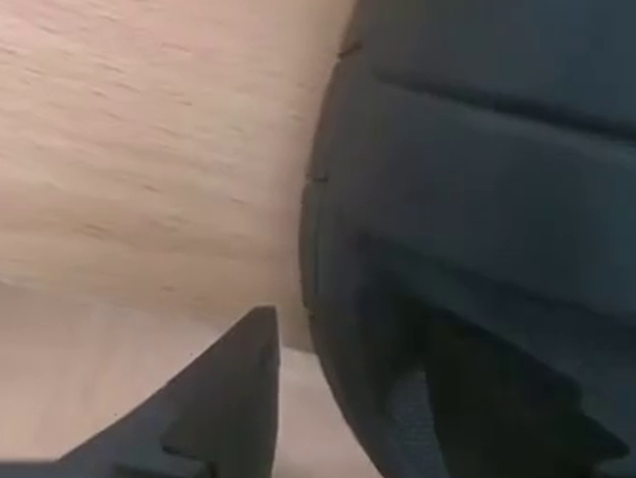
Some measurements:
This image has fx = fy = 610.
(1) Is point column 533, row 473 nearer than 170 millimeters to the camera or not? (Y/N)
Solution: Y
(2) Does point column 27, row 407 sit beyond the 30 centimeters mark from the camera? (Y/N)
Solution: N
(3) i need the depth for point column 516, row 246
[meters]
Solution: 0.089 meters
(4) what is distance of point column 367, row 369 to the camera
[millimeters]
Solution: 108 millimeters
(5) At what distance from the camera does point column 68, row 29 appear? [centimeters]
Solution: 10.1 centimeters
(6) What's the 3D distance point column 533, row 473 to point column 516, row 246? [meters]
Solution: 0.033 meters
